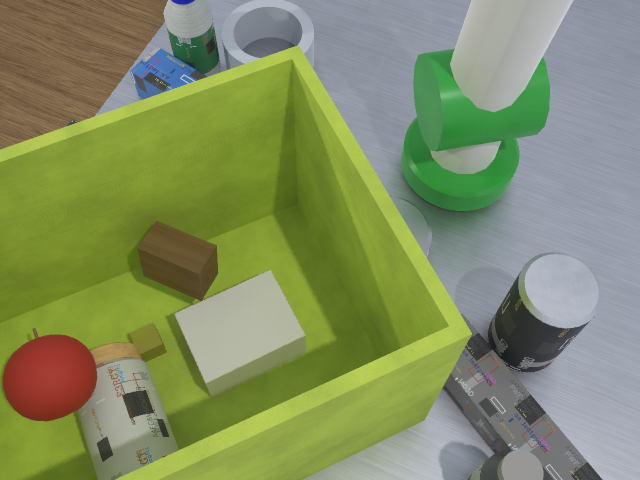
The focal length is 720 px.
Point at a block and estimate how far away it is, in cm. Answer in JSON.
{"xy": [148, 342], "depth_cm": 64.5}
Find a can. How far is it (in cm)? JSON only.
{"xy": [544, 311], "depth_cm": 55.8}
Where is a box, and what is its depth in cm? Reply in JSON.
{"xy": [241, 332], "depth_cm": 62.5}
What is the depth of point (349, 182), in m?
0.531
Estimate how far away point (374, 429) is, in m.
0.569
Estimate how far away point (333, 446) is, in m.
0.552
